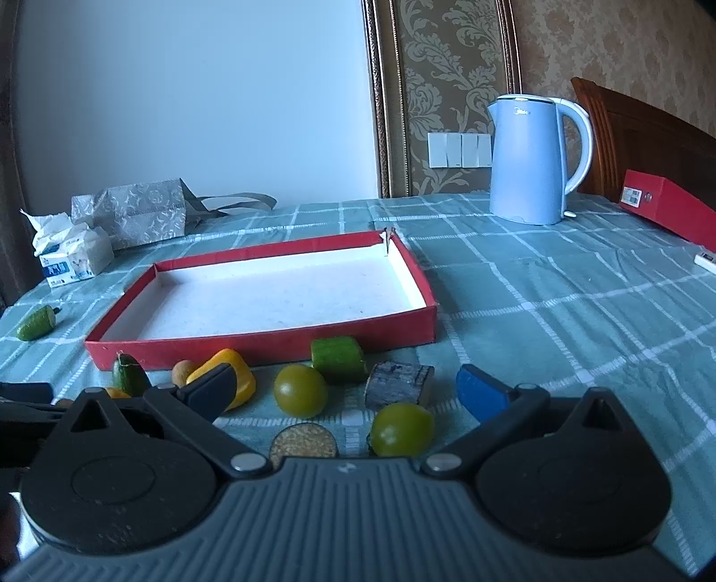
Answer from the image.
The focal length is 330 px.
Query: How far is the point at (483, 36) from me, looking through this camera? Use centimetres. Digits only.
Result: 63.7
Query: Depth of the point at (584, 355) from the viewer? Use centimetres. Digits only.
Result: 22.2
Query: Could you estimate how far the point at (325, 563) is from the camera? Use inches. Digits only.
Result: 1.3
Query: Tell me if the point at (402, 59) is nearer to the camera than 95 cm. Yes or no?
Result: yes
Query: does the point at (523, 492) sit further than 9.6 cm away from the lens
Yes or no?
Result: no
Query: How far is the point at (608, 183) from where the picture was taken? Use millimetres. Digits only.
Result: 712
